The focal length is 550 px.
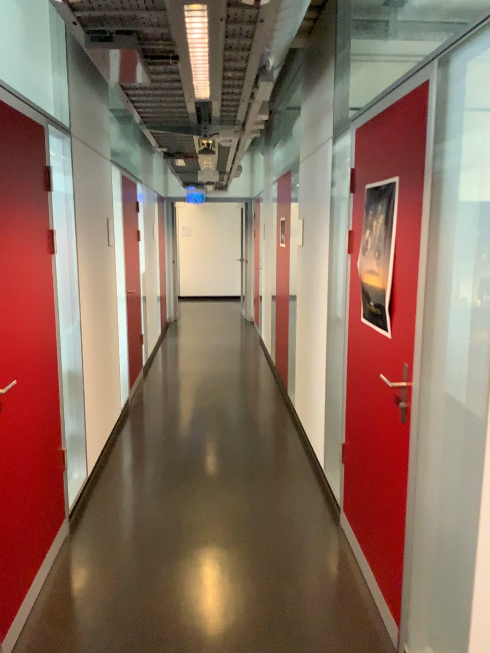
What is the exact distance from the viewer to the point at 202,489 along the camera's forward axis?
3.46 meters

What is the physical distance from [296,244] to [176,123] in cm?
141

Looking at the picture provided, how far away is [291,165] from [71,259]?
8.19 feet

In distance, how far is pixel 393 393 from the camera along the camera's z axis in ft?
6.95

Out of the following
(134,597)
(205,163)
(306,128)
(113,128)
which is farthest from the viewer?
(205,163)

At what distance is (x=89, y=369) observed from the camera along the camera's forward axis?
138 inches

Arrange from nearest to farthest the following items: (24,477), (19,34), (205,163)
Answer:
(24,477), (19,34), (205,163)

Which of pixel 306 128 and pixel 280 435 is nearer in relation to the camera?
pixel 306 128

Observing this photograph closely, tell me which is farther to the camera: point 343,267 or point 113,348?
point 113,348

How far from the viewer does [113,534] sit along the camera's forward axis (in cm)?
295

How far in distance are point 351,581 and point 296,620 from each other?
1.20ft

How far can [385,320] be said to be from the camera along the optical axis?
2.19 metres

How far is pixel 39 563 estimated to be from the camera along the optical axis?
100 inches

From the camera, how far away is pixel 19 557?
2236 millimetres

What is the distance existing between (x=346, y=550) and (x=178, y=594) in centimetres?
87

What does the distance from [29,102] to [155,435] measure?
8.96 feet

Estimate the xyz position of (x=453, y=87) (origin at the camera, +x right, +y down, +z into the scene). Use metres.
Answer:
(0.64, -0.73, 1.67)

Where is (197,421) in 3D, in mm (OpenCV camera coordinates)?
(-407, 810, 4684)

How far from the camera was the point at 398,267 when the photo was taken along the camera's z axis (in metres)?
2.04

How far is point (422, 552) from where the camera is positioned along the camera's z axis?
6.32 feet

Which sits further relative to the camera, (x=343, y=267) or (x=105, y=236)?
(x=105, y=236)

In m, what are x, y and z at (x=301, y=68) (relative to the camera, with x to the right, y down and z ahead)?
(0.45, -2.03, 4.32)

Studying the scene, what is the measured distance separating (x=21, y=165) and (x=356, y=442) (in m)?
1.95
